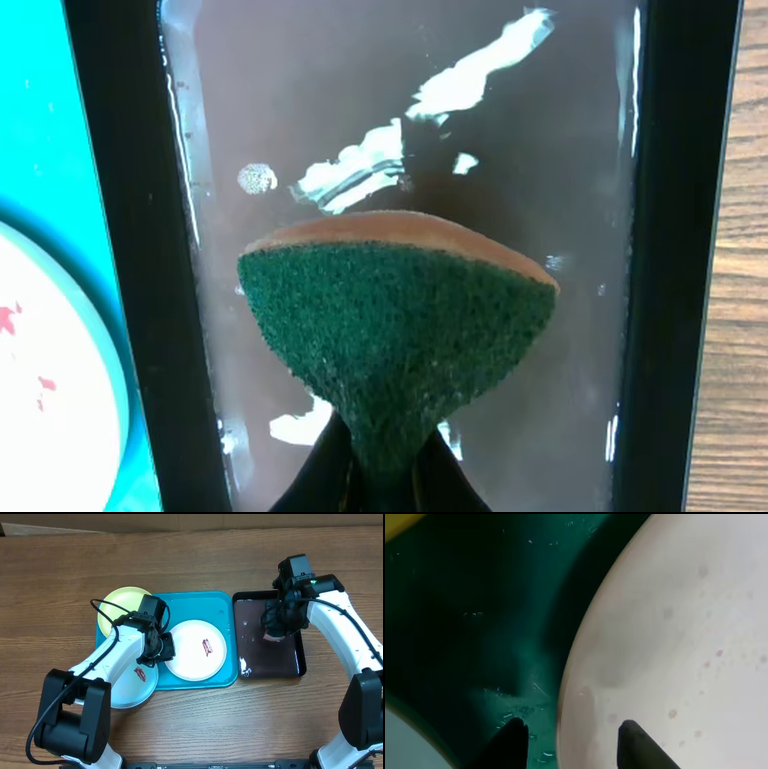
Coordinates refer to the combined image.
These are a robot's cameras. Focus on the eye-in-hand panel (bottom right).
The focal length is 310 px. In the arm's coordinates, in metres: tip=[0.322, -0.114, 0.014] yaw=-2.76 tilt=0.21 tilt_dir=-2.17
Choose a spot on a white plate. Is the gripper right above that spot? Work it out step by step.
White plate: at (725, 643)
Where the gripper would land: (563, 710)
Gap right in the image ≈ 0.059 m
Gap up in the image ≈ 0.021 m
Image right, in the arm's axes = (cos(yaw), sin(yaw)) = (cos(-2.76), sin(-2.76)) = (-0.928, -0.372)
Image up, in the arm's axes = (-sin(yaw), cos(yaw)) = (0.372, -0.928)
Move = gap right × image right + gap up × image up = 0.059 × (-0.928, -0.372) + 0.021 × (0.372, -0.928) = (-0.047, -0.041) m
New position = tip + move = (0.322, -0.114) + (-0.047, -0.041) = (0.275, -0.155) m
Length of the move = √((-0.047)² + (-0.041)²) = 0.062 m
Lined up (within 0.02 m)? 0.062 ≥ 0.02, so no
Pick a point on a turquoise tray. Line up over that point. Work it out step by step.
Turquoise tray: at (495, 595)
Where the gripper would land: (563, 710)
Gap right in the image ≈ -0.020 m
Gap up in the image ≈ 0.041 m
Image right, in the arm's axes = (cos(yaw), sin(yaw)) = (cos(-2.76), sin(-2.76)) = (-0.928, -0.372)
Image up, in the arm's axes = (-sin(yaw), cos(yaw)) = (0.372, -0.928)
Move = gap right × image right + gap up × image up = -0.020 × (-0.928, -0.372) + 0.041 × (0.372, -0.928) = (0.034, -0.031) m
New position = tip + move = (0.322, -0.114) + (0.034, -0.031) = (0.356, -0.145) m
Length of the move = √(0.034² + (-0.031)²) = 0.046 m
Lined up to begin with (within 0.02 m)? 0.046 ≥ 0.02, so no
